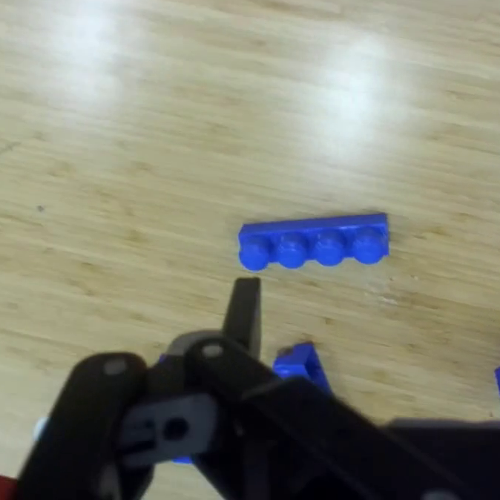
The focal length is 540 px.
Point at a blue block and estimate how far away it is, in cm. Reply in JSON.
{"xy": [322, 239], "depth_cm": 44.1}
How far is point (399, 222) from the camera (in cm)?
46.0
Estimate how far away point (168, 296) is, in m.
0.532
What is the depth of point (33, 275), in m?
0.544
